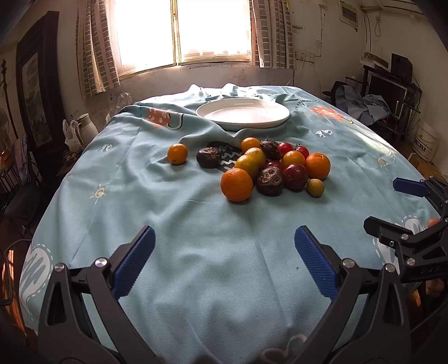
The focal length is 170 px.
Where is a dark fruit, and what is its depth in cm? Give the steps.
Position in the image: (269, 181)
Endpoints: (266, 195), (274, 166)
Apparent size = sqrt((274 - 266)^2 + (195 - 166)^2) = 30 px
Physical size: about 4.2 cm
Distance from the camera = focal length * physical size / apparent size = 170 * 4.2 / 30 = 23.8 cm
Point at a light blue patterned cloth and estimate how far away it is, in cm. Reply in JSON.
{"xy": [224, 288], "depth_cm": 13.7}
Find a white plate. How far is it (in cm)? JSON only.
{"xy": [235, 114], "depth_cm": 47.9}
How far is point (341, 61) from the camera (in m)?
1.012
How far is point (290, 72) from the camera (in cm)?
113.2
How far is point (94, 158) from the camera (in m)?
0.325
